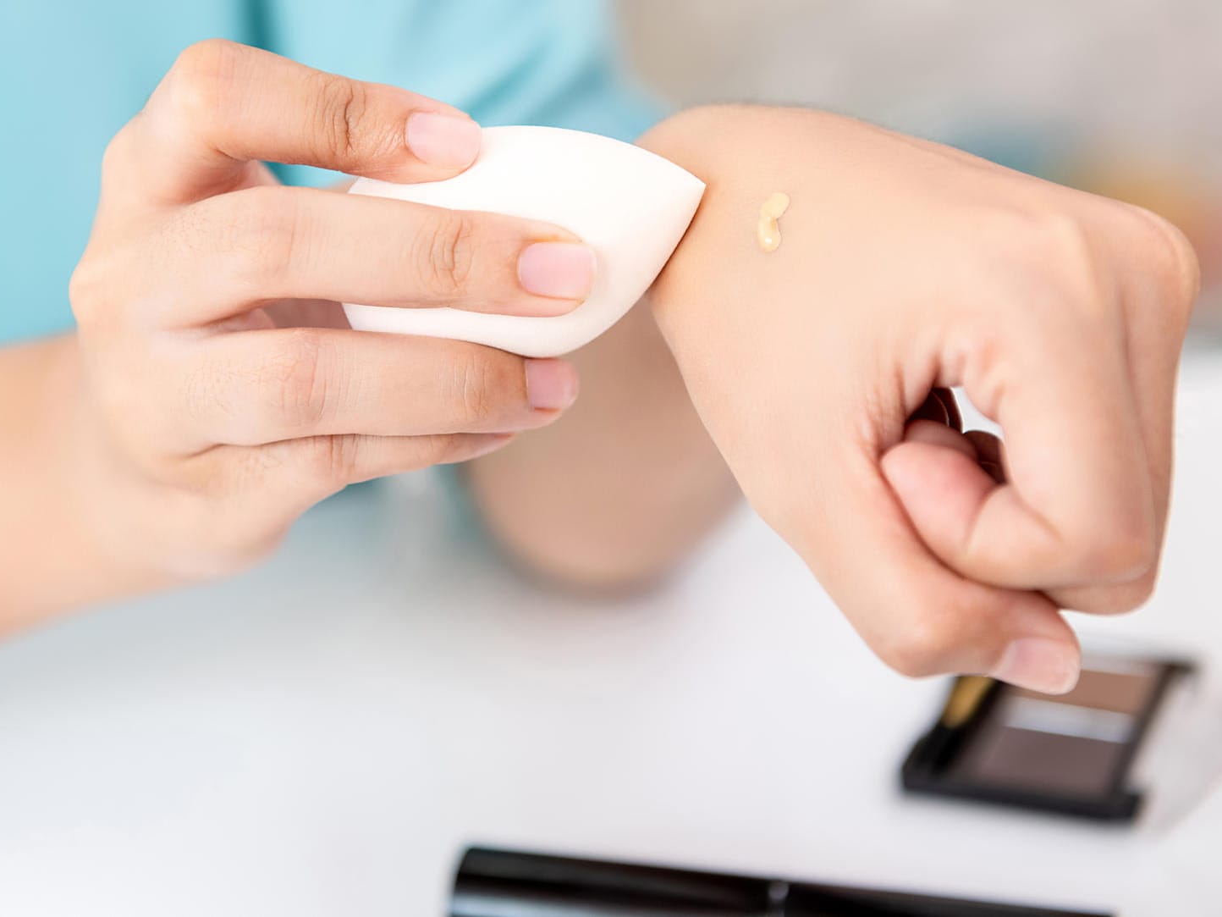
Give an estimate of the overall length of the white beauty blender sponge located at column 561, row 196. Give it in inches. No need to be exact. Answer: 2in
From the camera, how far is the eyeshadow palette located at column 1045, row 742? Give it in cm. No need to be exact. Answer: 32cm
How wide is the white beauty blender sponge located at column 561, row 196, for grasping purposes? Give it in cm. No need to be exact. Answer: 3cm
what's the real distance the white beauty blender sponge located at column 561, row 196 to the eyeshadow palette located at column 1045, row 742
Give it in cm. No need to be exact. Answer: 15cm
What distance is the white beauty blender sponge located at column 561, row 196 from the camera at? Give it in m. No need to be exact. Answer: 0.25m
